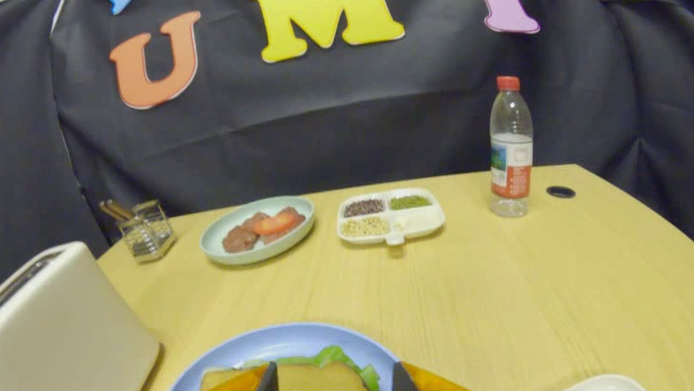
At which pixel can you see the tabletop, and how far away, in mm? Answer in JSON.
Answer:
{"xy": [486, 305], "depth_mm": 258}

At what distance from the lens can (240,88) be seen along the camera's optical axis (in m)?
0.69

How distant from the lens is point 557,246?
0.33m

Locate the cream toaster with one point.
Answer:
(58, 342)

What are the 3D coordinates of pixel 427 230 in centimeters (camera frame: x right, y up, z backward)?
(11.0, -5.4, -40.6)

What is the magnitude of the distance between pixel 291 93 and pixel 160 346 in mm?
661

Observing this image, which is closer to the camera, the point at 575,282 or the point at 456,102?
the point at 575,282

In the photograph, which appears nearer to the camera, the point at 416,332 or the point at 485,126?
the point at 416,332

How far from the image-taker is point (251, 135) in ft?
2.40

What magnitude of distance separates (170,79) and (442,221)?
30.87 inches

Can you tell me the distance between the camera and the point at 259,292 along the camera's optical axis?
1.105 feet

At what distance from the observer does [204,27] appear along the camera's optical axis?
63.0 cm

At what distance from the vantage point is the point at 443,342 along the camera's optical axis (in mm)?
223

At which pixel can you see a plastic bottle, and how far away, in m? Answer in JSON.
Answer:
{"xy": [511, 147], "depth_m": 0.375}

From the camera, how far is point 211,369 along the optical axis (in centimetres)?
19.6

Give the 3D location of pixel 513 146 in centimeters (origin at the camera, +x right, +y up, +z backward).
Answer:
(22.8, 8.5, -37.3)

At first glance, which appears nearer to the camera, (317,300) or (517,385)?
(517,385)

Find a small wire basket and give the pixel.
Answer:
(144, 232)

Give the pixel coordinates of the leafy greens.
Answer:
[336, 356]

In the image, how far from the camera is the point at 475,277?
306 millimetres

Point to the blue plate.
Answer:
(221, 363)

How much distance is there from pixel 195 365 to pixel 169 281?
241 mm

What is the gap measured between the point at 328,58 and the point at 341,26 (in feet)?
0.35
